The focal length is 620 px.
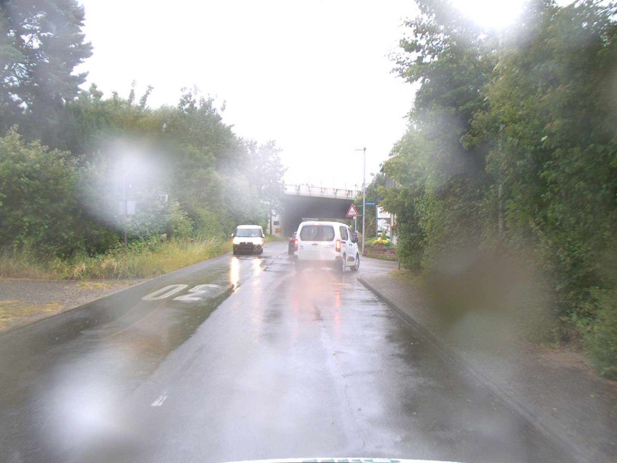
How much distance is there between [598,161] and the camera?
7.21 meters

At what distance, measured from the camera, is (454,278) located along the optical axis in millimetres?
13280

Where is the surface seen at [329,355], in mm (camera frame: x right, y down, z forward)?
(261, 1439, 7573)

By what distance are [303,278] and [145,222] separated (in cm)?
809

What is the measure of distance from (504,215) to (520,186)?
161 cm

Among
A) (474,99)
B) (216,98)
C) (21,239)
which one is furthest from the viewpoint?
(216,98)

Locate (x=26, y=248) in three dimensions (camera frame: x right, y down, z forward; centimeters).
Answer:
(-790, 46, 1761)

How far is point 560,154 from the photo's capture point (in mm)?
7951

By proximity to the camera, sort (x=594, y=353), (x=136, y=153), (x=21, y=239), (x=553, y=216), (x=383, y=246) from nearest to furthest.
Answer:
(x=594, y=353) < (x=553, y=216) < (x=21, y=239) < (x=136, y=153) < (x=383, y=246)

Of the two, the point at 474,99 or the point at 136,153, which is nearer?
the point at 474,99

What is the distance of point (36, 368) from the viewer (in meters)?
18.0

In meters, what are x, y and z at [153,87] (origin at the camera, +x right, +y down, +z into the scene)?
(-7.06, -6.21, 28.38)

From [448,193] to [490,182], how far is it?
169cm

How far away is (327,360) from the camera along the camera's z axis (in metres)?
7.35

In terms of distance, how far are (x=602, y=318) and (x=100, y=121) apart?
29.8 metres

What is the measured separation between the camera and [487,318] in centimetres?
966

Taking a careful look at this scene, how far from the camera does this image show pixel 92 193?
1953 centimetres

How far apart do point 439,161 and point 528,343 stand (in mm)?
5934

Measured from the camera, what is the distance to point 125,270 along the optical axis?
19168 millimetres

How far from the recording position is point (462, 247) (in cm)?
1212

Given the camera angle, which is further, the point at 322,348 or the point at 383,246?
the point at 383,246

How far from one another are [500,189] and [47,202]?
526 inches
